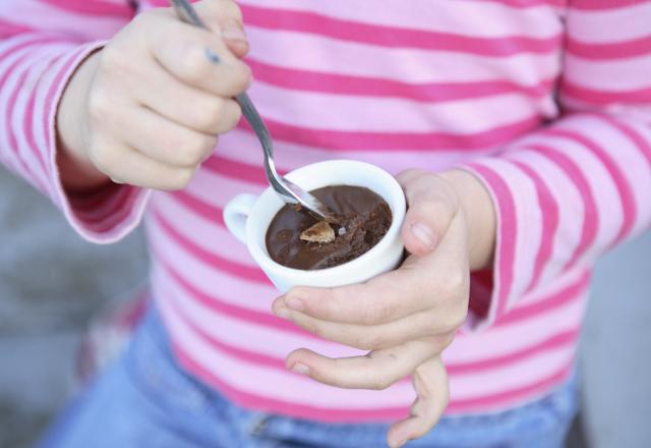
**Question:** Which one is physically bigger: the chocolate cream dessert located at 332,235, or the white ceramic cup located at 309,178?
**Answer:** the white ceramic cup

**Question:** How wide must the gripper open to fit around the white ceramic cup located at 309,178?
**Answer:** 2.1 inches

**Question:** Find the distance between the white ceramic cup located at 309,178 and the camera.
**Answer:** 19.3 inches

